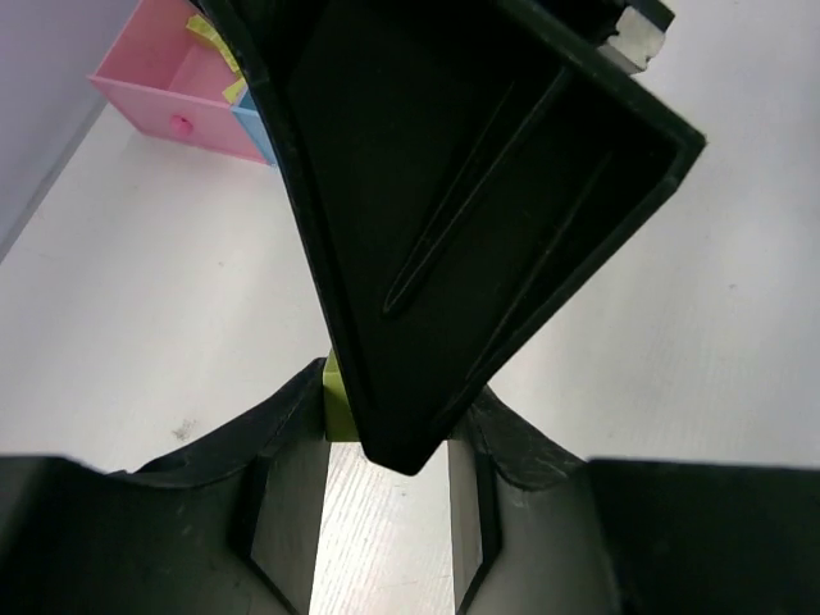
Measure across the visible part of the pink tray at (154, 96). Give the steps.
Actual size ≈ 17.2 cm
Edges: (124, 26), (261, 163)
Size in pixels = sqrt((261 - 124)^2 + (163 - 26)^2) = 194 px
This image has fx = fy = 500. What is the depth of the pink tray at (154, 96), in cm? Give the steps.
Distance from the camera = focal length * actual size / size in pixels = 500 * 17.2 / 194 = 44.3 cm
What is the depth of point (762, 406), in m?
0.33
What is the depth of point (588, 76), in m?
0.07
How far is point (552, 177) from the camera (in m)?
0.08
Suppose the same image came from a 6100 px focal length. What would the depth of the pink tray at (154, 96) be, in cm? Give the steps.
Distance from the camera = focal length * actual size / size in pixels = 6100 * 17.2 / 194 = 540.8 cm
